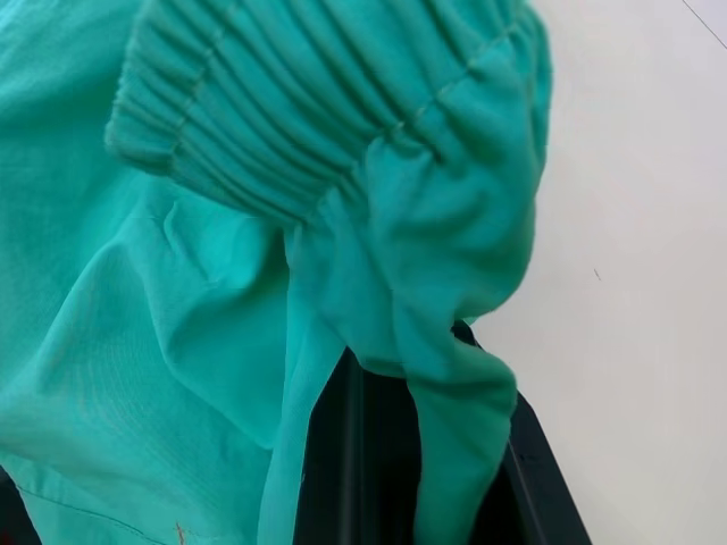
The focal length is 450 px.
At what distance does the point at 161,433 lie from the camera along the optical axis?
0.312 feet

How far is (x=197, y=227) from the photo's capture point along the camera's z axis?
0.323ft

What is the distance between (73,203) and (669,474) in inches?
9.26

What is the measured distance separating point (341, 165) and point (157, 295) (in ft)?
0.173

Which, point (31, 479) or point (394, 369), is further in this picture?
point (31, 479)

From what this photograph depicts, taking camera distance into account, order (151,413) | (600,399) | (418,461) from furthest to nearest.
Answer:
(600,399)
(151,413)
(418,461)

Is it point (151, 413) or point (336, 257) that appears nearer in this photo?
point (336, 257)

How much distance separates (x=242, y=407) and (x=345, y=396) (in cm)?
4.1

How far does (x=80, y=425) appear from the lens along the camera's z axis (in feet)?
0.307

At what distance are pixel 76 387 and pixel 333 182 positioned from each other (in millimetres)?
73

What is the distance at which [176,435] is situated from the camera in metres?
0.095

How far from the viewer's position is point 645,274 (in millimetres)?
206

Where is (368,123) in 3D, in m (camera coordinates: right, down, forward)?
(0.001, -0.020, 0.060)

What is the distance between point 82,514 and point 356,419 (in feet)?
0.286

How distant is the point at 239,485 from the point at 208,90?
0.262 ft

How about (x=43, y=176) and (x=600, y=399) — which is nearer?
(x=43, y=176)

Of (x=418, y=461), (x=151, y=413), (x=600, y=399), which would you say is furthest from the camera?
(x=600, y=399)

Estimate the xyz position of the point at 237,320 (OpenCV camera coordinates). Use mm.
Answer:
(-25, 10, 94)

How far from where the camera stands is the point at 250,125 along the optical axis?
0.061m

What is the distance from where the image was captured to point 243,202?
0.068m

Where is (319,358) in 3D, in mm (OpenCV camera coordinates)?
(-7, 15, 75)

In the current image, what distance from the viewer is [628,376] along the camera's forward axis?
0.191 m

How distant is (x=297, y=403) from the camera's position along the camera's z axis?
82mm
